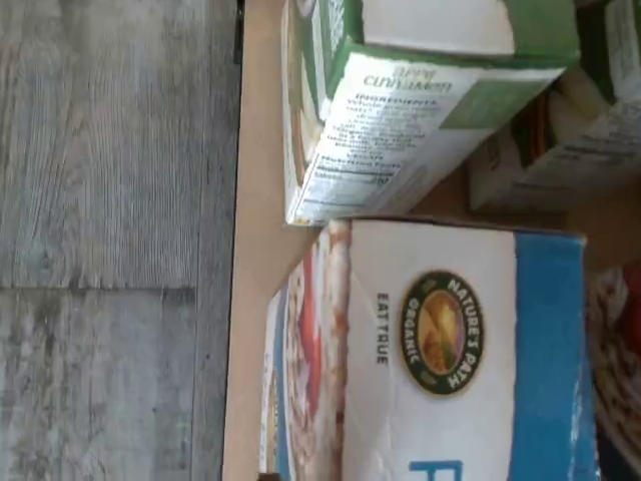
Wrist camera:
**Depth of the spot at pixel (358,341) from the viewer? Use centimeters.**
13.7cm

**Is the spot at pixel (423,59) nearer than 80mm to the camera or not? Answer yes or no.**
no

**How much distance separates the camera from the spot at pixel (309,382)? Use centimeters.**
17.3cm

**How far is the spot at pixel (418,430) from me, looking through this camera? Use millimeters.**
134mm

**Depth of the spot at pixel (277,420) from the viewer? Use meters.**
0.234m

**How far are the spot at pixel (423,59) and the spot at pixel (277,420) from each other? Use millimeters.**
144mm

